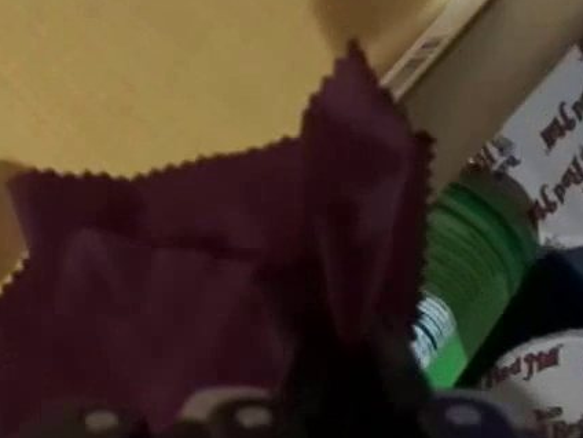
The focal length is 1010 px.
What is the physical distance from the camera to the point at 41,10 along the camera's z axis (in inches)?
18.03

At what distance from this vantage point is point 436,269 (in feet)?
1.24

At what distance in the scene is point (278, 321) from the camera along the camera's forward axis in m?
0.17

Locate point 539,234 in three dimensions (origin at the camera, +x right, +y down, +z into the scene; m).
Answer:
(0.098, 0.007, 0.421)

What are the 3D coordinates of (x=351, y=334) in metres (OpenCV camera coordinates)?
(0.009, 0.018, 0.157)

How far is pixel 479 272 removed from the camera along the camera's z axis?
0.39 metres

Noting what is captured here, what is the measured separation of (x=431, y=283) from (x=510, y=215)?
5.2 centimetres

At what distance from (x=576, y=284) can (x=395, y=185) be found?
0.917 feet

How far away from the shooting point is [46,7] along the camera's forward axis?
1.503 feet

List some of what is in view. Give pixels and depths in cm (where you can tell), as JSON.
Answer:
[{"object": "green container", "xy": [475, 261], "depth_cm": 38.6}, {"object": "dark maroon cloth", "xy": [153, 296]}]

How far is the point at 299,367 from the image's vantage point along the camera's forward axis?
14.8cm

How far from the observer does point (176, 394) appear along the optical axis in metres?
0.17

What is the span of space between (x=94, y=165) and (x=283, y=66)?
0.10 meters

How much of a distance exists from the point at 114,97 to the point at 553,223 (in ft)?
0.66

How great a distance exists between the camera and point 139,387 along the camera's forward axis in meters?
0.17
